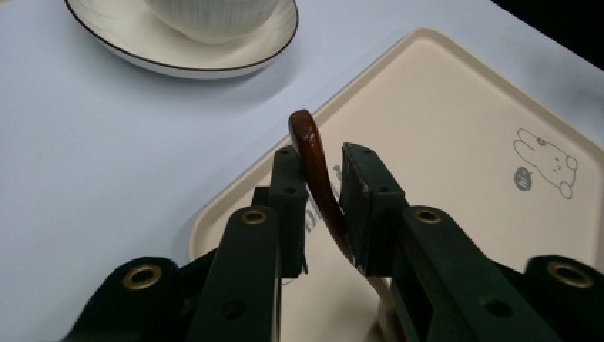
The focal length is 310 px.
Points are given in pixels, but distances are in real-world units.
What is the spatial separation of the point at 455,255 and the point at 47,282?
7.45 inches

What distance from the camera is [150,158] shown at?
0.667ft

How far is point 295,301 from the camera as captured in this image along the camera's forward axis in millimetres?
184

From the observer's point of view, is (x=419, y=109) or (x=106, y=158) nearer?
(x=106, y=158)

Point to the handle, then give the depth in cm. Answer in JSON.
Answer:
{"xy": [318, 171], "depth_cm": 9.3}

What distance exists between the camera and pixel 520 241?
0.259 metres

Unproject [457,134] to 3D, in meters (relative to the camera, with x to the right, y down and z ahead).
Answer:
(0.153, -0.036, 0.303)

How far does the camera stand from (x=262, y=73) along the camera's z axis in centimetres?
27.0

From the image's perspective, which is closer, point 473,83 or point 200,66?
point 200,66

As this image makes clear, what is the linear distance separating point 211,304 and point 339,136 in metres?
0.217

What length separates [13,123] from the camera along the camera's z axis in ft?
0.619

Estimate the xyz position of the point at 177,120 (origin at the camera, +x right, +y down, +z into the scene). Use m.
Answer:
(-0.090, -0.037, 0.223)

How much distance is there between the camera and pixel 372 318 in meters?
0.192

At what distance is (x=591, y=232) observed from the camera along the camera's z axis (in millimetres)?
288

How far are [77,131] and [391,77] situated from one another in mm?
273

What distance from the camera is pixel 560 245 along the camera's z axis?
0.269 meters

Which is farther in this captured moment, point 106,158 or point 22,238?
point 106,158

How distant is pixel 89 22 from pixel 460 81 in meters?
0.358
